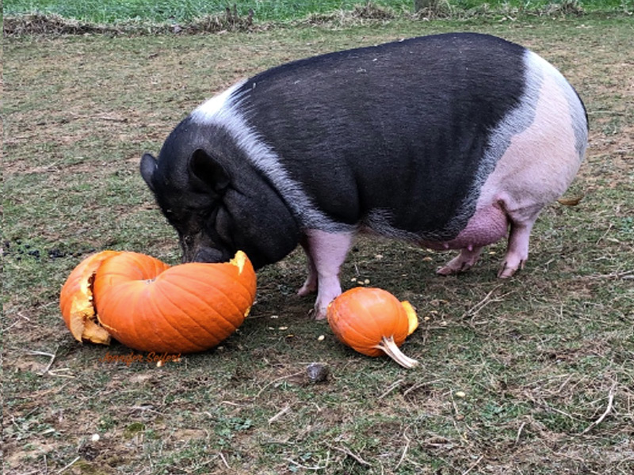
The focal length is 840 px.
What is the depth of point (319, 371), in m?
3.270
